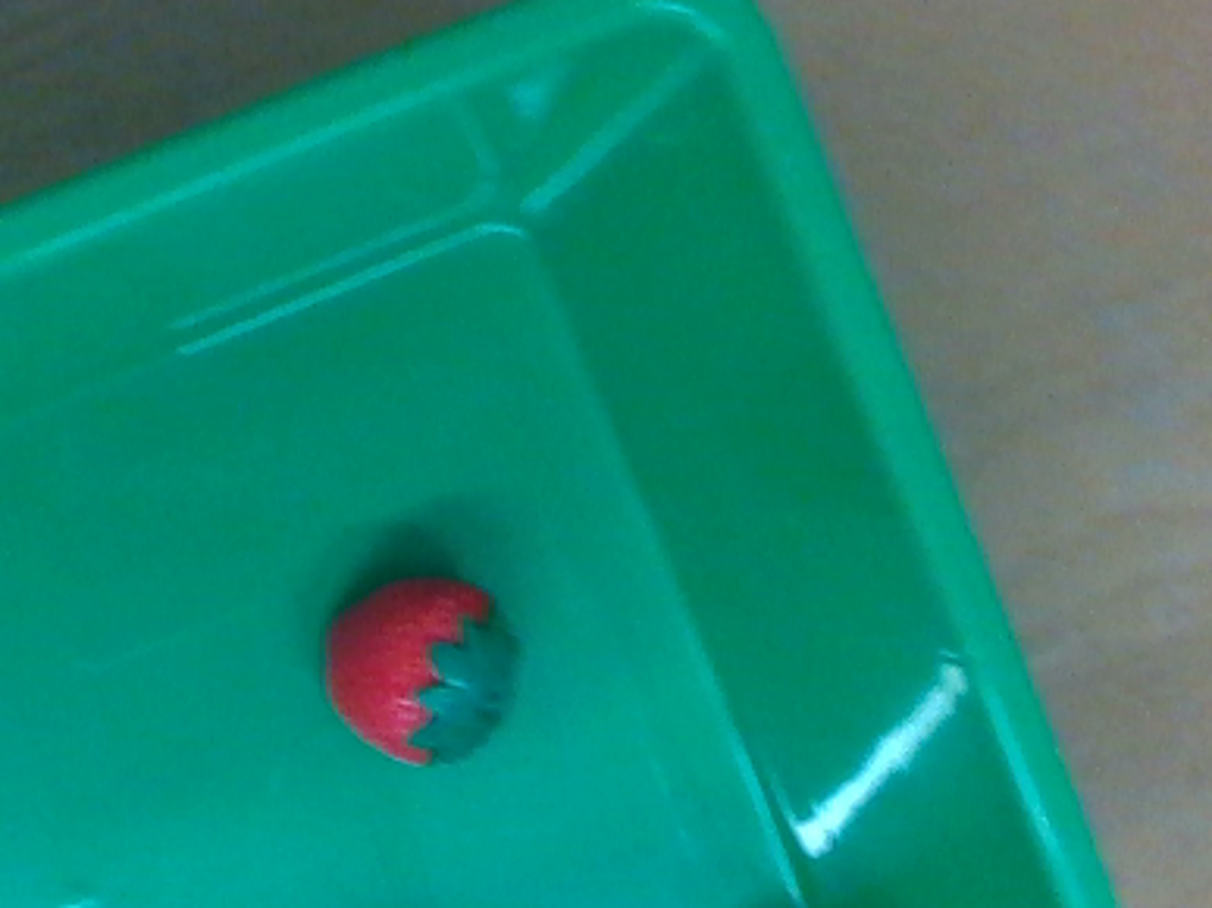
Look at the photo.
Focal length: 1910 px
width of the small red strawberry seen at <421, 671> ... 29 mm
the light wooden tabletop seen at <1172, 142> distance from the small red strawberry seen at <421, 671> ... 149 mm
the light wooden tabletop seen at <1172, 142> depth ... 311 mm
